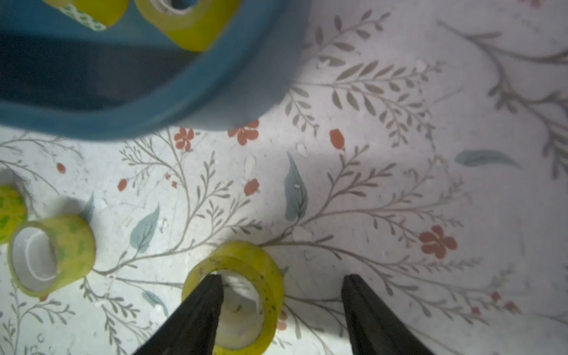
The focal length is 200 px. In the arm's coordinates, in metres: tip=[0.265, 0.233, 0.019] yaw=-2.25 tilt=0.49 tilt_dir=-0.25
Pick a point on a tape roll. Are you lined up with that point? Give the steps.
Tape roll: at (245, 255)
Where the gripper would land: (282, 286)
Gap right in the picture ≈ -0.018 m
Gap up in the picture ≈ 0.013 m
Picture right, in the arm's axes = (cos(yaw), sin(yaw)) = (cos(-2.25), sin(-2.25)) = (-0.628, -0.778)
Picture up, in the arm's axes = (-sin(yaw), cos(yaw)) = (0.778, -0.628)
Move = gap right × picture right + gap up × picture up = -0.018 × (-0.628, -0.778) + 0.013 × (0.778, -0.628) = (0.021, 0.006) m
New position = tip + move = (0.265, 0.233) + (0.021, 0.006) = (0.286, 0.239) m
Distance to move = √(0.021² + 0.006²) = 0.022 m
Lined up (within 0.02 m)? 0.022 ≥ 0.02, so no
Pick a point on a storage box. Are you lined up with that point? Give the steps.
Storage box: at (184, 101)
Where the gripper would land: (282, 286)
Gap right in the picture ≈ -0.007 m
Gap up in the picture ≈ 0.064 m
Picture right, in the arm's axes = (cos(yaw), sin(yaw)) = (cos(-2.25), sin(-2.25)) = (-0.628, -0.778)
Picture up, in the arm's axes = (-sin(yaw), cos(yaw)) = (0.778, -0.628)
Move = gap right × picture right + gap up × picture up = -0.007 × (-0.628, -0.778) + 0.064 × (0.778, -0.628) = (0.054, -0.035) m
New position = tip + move = (0.265, 0.233) + (0.054, -0.035) = (0.319, 0.198) m
Distance to move = √(0.054² + (-0.035)²) = 0.064 m
Lined up (within 0.02 m)? 0.064 ≥ 0.02, so no
